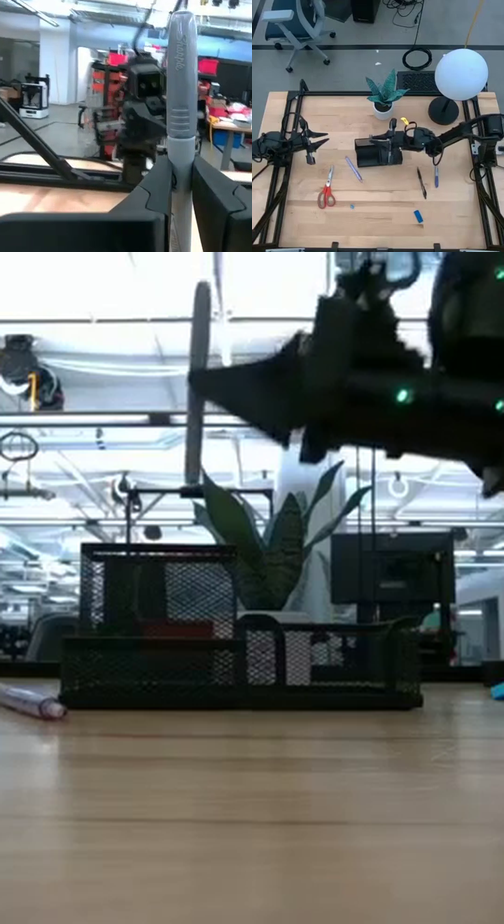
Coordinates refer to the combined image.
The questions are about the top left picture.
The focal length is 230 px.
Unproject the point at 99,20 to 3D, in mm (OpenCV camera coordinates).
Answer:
(-560, -2265, 4967)

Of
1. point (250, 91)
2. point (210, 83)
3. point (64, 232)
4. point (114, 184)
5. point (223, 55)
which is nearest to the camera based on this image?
point (64, 232)

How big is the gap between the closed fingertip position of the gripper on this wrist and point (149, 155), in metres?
0.403

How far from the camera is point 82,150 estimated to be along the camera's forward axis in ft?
10.578

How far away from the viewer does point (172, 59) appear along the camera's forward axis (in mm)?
98

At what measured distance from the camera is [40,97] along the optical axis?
4.961 meters

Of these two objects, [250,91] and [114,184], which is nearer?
[114,184]

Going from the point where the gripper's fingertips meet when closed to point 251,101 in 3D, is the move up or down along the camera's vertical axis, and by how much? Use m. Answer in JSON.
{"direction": "up", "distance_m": 0.445}

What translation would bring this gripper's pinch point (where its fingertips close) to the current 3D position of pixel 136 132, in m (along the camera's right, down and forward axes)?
(-0.009, -0.010, 0.224)

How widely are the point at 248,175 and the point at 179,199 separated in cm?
62.9

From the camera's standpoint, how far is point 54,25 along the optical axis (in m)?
5.024

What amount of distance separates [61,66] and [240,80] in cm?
374.1

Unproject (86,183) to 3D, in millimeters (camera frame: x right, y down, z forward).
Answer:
(-85, 128, 514)

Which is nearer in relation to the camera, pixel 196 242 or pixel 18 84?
pixel 196 242

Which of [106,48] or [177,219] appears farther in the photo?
[106,48]

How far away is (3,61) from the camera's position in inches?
201.67

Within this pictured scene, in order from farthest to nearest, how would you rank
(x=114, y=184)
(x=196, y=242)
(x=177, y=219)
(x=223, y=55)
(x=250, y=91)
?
(x=223, y=55) → (x=250, y=91) → (x=114, y=184) → (x=196, y=242) → (x=177, y=219)

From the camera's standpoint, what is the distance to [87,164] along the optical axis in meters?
0.647

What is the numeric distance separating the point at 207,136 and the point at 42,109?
3.730 meters

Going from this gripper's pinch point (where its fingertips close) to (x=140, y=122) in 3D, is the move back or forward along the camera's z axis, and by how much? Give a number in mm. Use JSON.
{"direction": "forward", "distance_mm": 217}

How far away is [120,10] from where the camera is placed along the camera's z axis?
4.601 metres

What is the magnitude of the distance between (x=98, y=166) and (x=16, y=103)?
15.499ft

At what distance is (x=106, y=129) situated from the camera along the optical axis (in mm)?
347

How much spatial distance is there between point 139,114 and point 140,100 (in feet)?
0.146

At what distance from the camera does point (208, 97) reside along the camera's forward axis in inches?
81.93

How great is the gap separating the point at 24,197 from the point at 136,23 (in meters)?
5.061

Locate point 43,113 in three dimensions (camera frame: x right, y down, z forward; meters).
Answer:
(-1.694, -0.254, 4.957)
